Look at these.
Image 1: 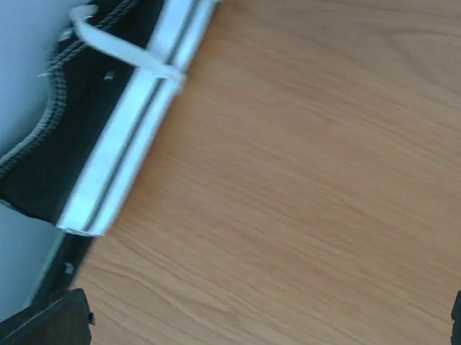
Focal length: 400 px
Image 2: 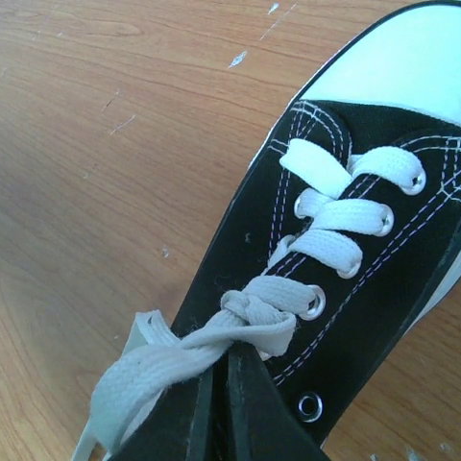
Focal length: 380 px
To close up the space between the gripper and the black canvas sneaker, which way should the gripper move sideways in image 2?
right

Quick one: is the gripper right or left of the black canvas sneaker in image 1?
right

